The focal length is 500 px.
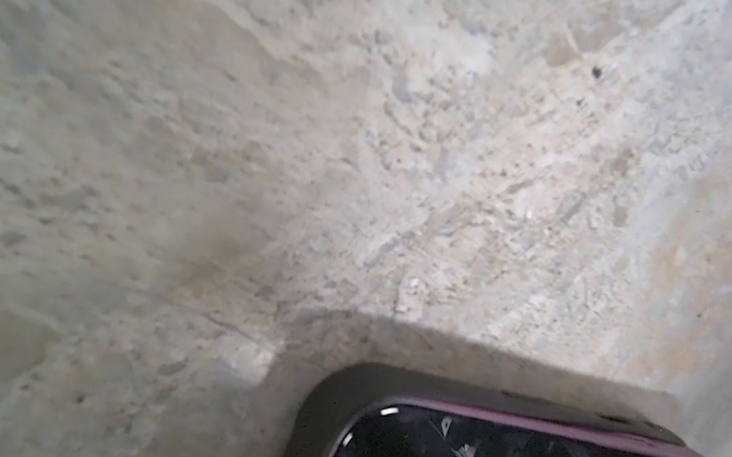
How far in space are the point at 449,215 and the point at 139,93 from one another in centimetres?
6.0

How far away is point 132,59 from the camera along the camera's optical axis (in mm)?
65

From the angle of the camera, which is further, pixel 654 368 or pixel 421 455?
pixel 654 368

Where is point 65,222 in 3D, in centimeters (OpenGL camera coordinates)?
(-4.1, 0.1, -6.6)

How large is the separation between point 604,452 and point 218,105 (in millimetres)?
123

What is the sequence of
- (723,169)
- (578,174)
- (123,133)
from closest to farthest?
(123,133) → (578,174) → (723,169)

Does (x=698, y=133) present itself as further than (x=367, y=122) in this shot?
Yes

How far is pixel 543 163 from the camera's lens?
11.0cm

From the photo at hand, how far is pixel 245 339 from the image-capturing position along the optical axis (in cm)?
8.5

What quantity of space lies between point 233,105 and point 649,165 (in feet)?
0.346

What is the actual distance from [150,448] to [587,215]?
0.343 ft

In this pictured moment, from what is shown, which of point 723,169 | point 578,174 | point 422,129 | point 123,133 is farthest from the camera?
point 723,169

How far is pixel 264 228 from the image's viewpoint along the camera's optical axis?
0.081 m

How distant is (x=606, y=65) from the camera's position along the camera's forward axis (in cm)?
11.1

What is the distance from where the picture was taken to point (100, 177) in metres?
0.067

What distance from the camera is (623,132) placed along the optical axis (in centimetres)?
12.0

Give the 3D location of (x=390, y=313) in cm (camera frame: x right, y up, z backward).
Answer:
(0.5, -1.6, -9.9)

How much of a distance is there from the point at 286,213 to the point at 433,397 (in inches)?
1.75

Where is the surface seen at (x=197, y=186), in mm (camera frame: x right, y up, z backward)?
(-25, 6, -74)

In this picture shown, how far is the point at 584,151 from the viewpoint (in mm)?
115

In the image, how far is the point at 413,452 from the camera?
0.313ft

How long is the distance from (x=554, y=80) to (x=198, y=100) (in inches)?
2.81

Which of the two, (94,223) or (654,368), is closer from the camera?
(94,223)
